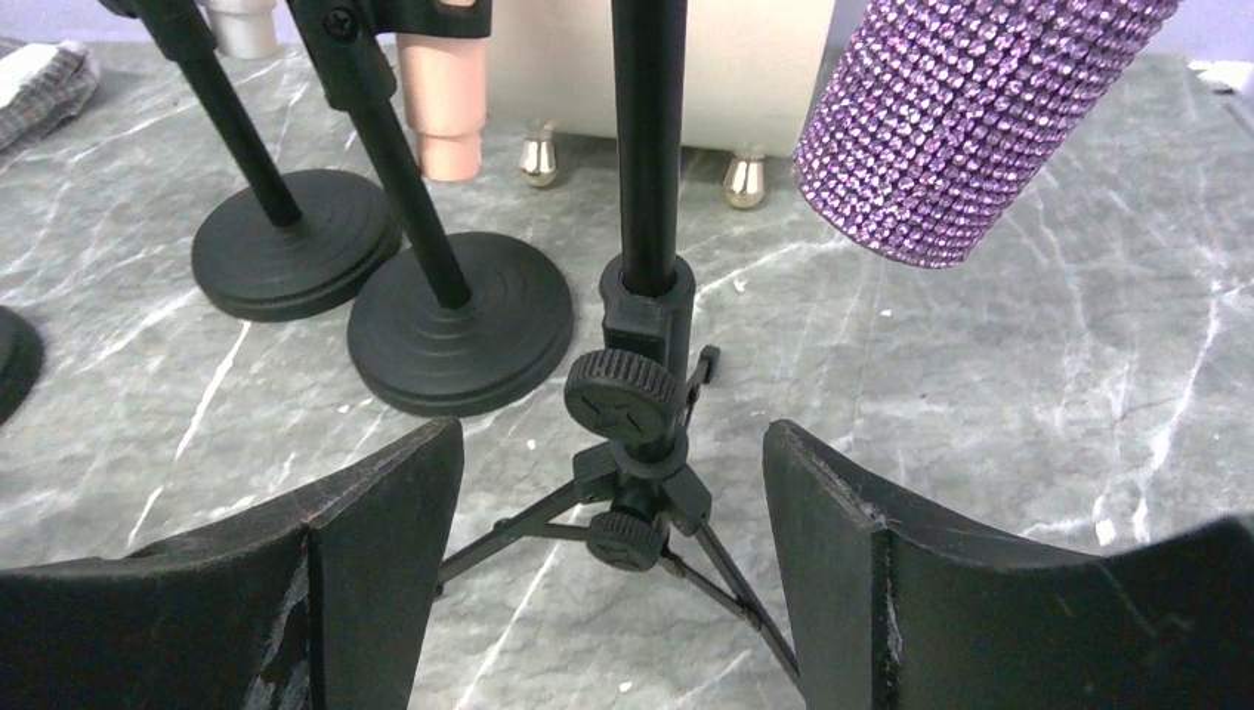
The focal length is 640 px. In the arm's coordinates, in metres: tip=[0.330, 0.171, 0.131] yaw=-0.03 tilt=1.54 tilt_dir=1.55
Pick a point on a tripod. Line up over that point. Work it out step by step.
Tripod: pixel (629, 400)
Where the gripper would land: (613, 432)
Offset right in the picture ≈ 0.005 m
Offset up in the picture ≈ -0.010 m, after correcting for the viewing angle (in raw pixels, the point is above the landing spot)
Picture right, in the arm's axes = (cos(yaw), sin(yaw)) = (cos(-0.03), sin(-0.03)) = (1.000, -0.030)
Picture up, in the arm's axes = (-sin(yaw), cos(yaw)) = (0.030, 1.000)
Move = offset right * picture right + offset up * picture up = 0.005 * (1.000, -0.030) + (-0.010) * (0.030, 1.000) = (0.005, -0.010) m
Goal = tip + move = (0.330, 0.171) + (0.005, -0.010) = (0.335, 0.161) m
Distance to move = sqrt(0.005^2 + (-0.010)^2) = 0.011 m
Lined up before the move (within 0.02 m)? 0.011 < 0.02, so yes
